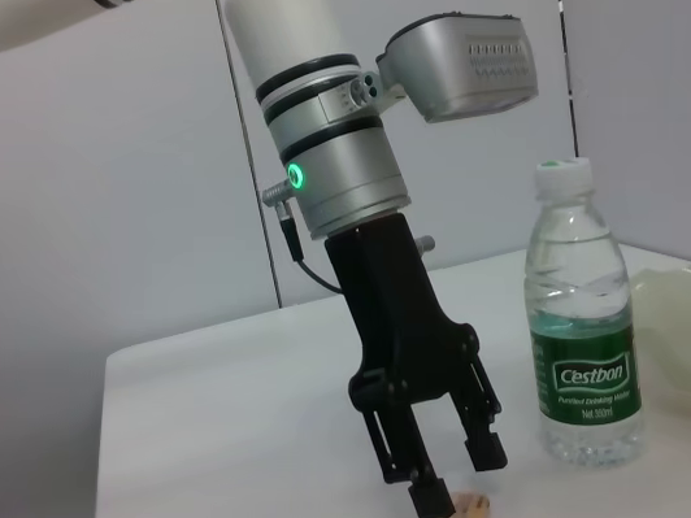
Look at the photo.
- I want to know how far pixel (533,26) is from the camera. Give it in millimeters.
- around 931 millimetres
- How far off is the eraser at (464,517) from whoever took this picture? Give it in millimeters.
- around 424 millimetres
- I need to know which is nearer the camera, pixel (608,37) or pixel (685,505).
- pixel (685,505)
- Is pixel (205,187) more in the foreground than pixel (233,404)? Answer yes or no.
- no
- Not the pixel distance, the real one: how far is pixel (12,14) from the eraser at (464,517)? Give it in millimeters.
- around 350 millimetres
